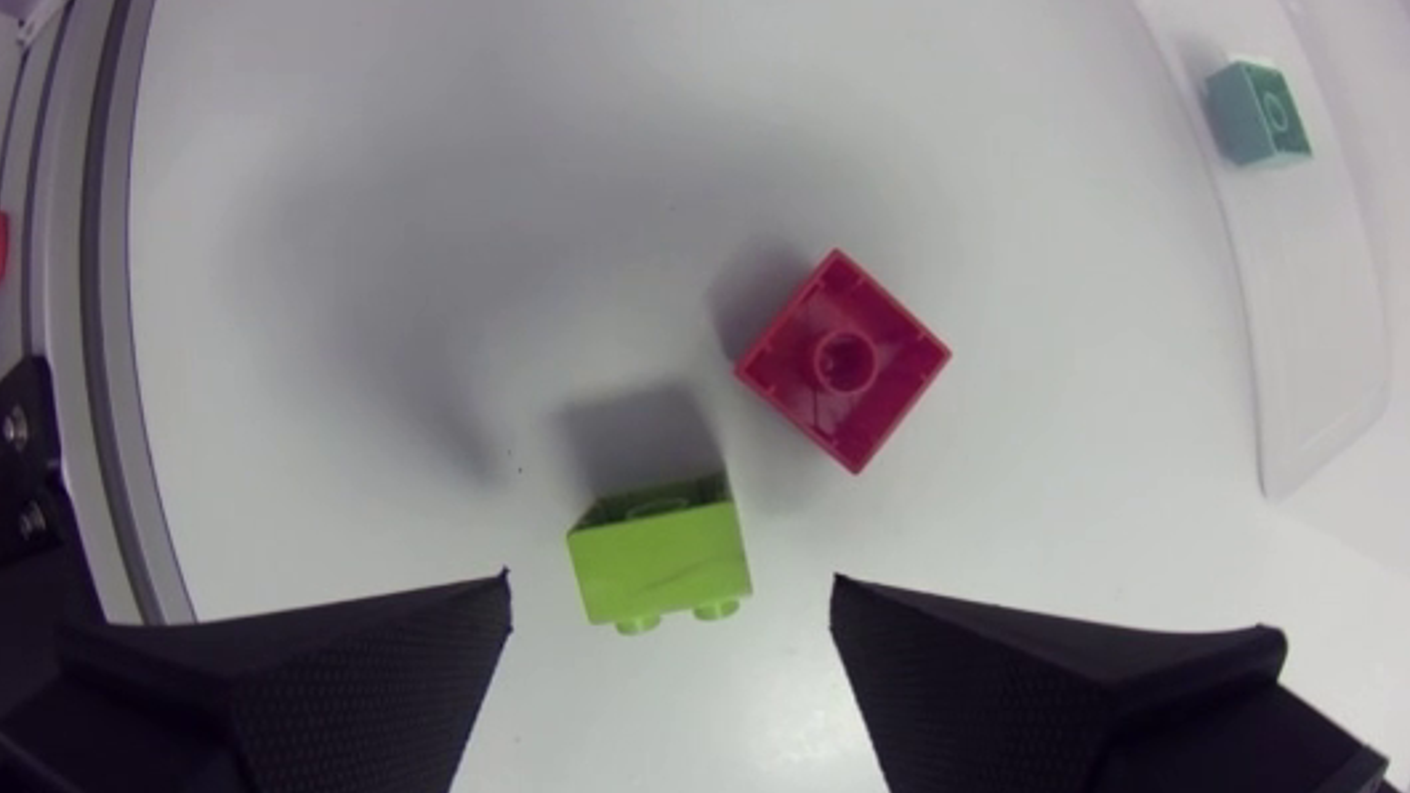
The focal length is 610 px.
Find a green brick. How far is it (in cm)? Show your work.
Pixel: (658, 536)
Endpoints: (576, 574), (740, 541)
Size in the image = √((740 − 576)² + (574 − 541)²) = 167 px
Actual size ≈ 3.1 cm
Depth = focal length × actual size / size in the image = 610 × 3.1 / 167 = 11.3 cm
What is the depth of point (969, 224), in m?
0.129
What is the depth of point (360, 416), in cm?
13.9
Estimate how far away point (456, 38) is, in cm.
12.8
